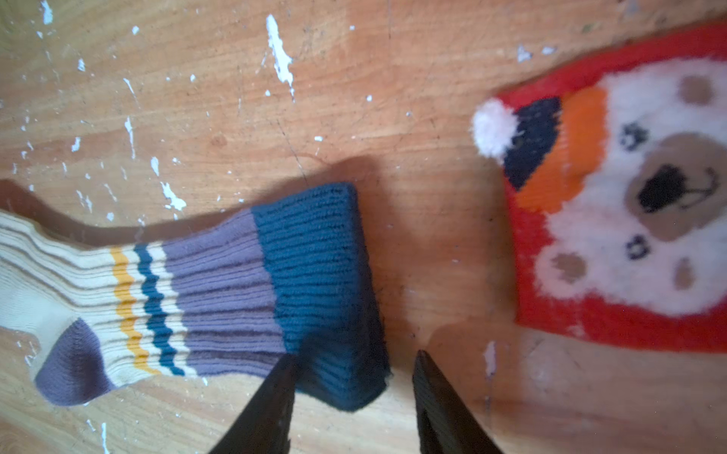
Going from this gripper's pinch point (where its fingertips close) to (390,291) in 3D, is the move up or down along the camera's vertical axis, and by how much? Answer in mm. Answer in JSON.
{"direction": "up", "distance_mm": 25}

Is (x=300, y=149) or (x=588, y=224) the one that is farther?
(x=300, y=149)

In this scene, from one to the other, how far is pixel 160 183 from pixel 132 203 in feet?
0.09

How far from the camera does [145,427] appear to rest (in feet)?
0.54

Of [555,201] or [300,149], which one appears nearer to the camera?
[555,201]

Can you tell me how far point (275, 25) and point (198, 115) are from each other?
55 mm

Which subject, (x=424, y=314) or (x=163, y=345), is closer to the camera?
(x=424, y=314)

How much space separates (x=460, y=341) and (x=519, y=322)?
0.074ft

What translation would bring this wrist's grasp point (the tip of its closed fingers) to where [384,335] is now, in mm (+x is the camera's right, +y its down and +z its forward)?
(11, -8, 8)

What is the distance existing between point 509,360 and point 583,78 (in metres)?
0.09

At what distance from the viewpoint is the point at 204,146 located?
0.13 m

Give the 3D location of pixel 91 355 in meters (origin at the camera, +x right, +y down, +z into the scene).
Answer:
(-0.153, 0.072, 0.147)

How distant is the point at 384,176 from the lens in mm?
98

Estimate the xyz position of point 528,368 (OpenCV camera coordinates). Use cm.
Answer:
(5.9, 4.7, 8.8)

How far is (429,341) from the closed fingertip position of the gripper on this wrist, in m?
0.03

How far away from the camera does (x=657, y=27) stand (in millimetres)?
69

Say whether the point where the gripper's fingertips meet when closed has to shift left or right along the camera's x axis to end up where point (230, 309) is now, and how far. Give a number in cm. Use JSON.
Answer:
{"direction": "left", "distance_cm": 5.9}

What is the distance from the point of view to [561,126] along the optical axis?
69mm

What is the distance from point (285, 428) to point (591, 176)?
0.371 feet

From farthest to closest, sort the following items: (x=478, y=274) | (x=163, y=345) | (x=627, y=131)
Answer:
(x=163, y=345)
(x=478, y=274)
(x=627, y=131)

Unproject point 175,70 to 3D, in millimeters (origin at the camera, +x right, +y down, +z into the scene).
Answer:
(-91, -71, 128)

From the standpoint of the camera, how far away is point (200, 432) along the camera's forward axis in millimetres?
147

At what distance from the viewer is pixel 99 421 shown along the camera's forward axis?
183 millimetres

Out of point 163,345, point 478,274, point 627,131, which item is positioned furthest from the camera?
point 163,345

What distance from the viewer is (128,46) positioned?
0.14 m

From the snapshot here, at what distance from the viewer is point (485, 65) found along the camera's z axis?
0.274 feet
